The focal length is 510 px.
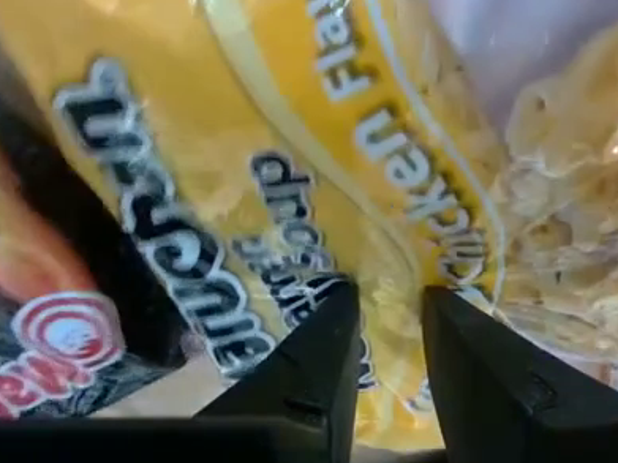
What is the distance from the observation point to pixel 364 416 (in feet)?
0.380

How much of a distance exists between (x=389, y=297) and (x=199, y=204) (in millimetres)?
40

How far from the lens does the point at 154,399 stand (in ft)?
0.494

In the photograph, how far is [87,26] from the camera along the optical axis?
77 mm

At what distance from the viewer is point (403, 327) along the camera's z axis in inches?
4.06

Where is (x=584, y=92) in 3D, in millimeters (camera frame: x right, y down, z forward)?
(44, -22, 78)

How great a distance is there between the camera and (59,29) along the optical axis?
7.8 centimetres

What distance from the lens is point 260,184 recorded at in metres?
0.086

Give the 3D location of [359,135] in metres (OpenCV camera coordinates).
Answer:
(0.008, -0.015, 0.081)

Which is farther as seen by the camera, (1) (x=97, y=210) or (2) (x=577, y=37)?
(1) (x=97, y=210)

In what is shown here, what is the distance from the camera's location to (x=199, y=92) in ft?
0.261

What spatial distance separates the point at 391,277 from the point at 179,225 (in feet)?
0.129

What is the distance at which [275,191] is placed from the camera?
0.286 ft

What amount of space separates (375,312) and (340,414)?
33mm

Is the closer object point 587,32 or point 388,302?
point 587,32

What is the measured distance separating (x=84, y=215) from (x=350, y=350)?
0.191 ft

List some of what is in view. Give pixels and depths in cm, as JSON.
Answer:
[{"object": "yellow packet", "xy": [323, 149], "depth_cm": 8.2}]

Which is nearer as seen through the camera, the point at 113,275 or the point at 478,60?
the point at 478,60
